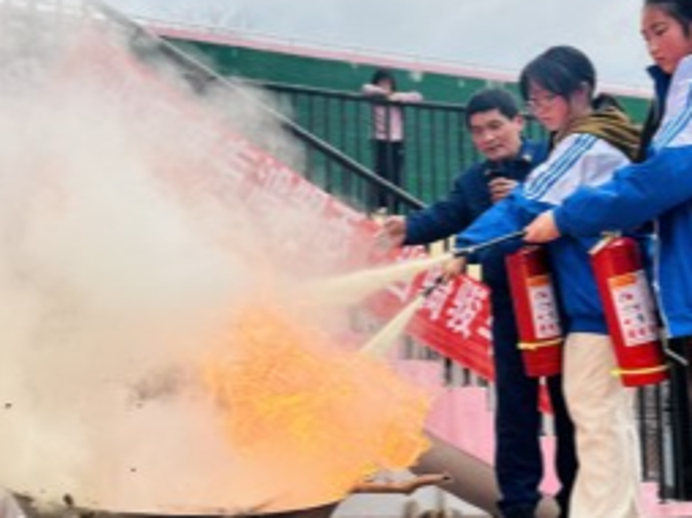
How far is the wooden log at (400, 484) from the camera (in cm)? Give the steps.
Endpoints: (358, 485), (445, 485)
Actual span ~ 29.2 cm
Span in pixels = 445 - 358 = 87 px
Focal length ~ 950 px
Distance = focal length * actual span / span in pixels = 950 * 29.2 / 87 = 318.9 cm
